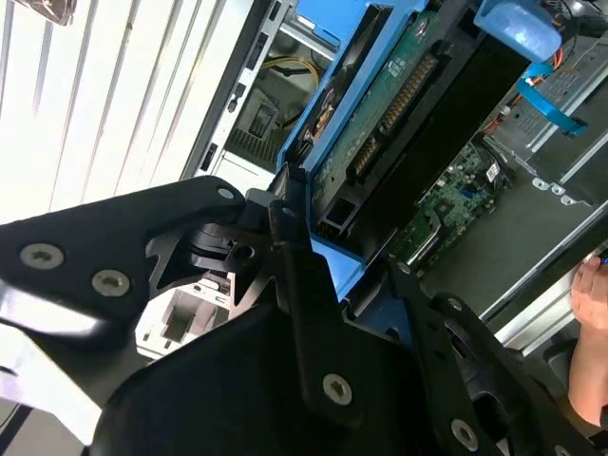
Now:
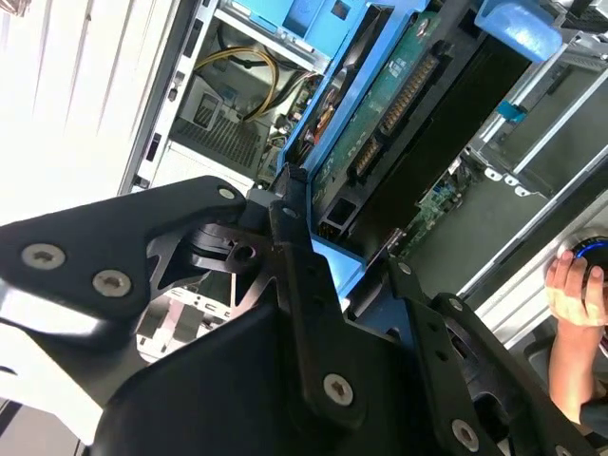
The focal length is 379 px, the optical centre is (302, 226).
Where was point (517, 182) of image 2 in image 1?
[563, 192]
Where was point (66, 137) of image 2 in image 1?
[101, 143]
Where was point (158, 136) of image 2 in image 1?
[214, 146]
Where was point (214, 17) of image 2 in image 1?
[279, 31]
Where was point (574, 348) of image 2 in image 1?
[596, 350]
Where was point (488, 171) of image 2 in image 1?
[536, 181]
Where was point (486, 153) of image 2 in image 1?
[535, 163]
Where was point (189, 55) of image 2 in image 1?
[252, 68]
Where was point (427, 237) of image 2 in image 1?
[457, 243]
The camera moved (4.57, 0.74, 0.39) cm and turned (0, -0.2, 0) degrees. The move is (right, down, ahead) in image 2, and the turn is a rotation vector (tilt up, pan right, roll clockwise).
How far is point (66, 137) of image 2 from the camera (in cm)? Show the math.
In image 1: (101, 143)
Lens distortion: small
Without the rotation = (101, 143) rotated by (0, 0.2, 0) degrees = (103, 143)
Shift in x = 103 - 66 = 37 px
Pixels from centre = 103 - 302 = -199 px
Depth = (focal length · move right - pixels from centre · move ahead) / shift = (379 · 4.57 - (-199) · 0.39) / 37 = (1732.03 - (-77.61)) / 37 = 1809.64 / 37 = 48.9 cm
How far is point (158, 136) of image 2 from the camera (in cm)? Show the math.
In image 1: (214, 146)
Lens distortion: small
Without the rotation = (214, 146) rotated by (0, 0.2, 0) degrees = (215, 146)
Shift in x = 215 - 158 = 57 px
Pixels from centre = 215 - 302 = -87 px
Depth = (focal length · move right - pixels from centre · move ahead) / shift = (379 · 4.57 - (-87) · 0.39) / 57 = (1732.03 - (-33.93)) / 57 = 1765.96 / 57 = 31.0 cm
